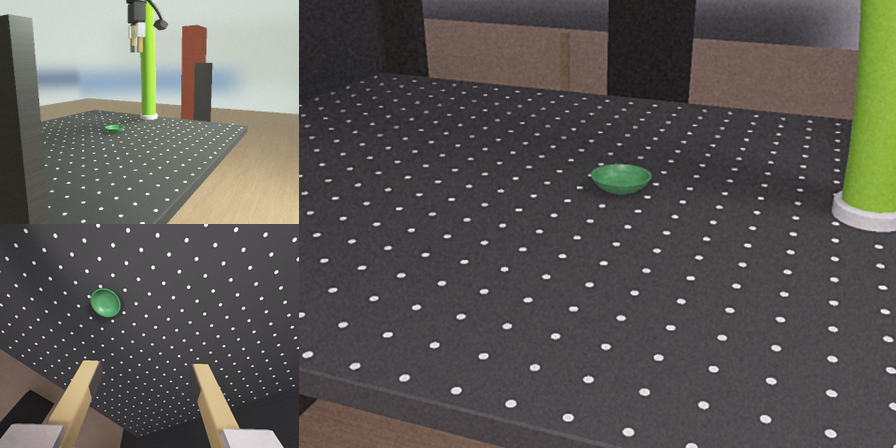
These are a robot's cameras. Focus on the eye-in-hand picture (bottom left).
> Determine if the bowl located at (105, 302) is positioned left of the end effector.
Yes
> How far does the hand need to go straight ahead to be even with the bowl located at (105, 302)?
Close to 31.7 cm.
